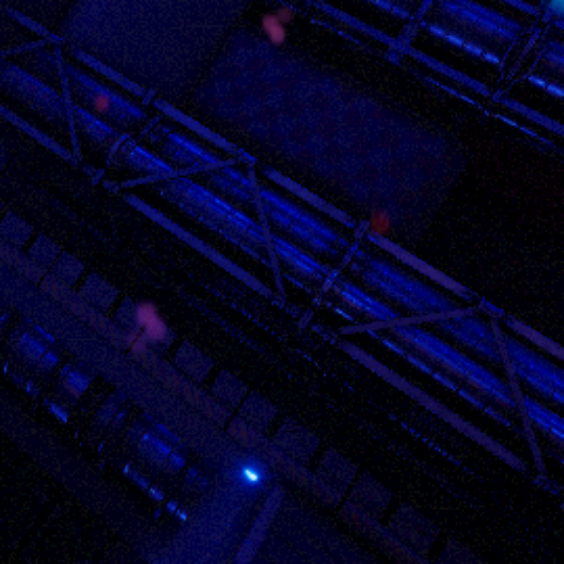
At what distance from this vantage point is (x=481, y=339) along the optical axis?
519 inches

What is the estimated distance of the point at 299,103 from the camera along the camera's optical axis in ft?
57.0

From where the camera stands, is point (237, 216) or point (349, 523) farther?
point (349, 523)

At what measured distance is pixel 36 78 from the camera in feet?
44.7

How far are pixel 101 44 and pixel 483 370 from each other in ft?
37.4

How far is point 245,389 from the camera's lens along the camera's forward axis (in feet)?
46.8

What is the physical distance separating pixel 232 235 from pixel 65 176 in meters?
4.81

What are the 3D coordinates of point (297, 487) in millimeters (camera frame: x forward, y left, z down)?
(14059, -215, 3801)

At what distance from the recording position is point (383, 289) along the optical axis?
13350 mm

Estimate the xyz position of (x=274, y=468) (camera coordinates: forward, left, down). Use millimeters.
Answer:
(14132, 229, 3493)

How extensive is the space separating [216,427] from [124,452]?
2206mm

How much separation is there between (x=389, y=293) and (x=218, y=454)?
4715mm

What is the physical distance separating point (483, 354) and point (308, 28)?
10.1 metres

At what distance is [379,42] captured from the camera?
16614 mm

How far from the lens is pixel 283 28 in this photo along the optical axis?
1812 cm

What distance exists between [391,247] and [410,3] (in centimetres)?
716

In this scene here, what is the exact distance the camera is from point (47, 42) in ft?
43.2

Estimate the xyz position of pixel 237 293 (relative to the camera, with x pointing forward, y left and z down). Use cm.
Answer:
(1438, 100, 13)

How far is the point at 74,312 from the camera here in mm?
14718
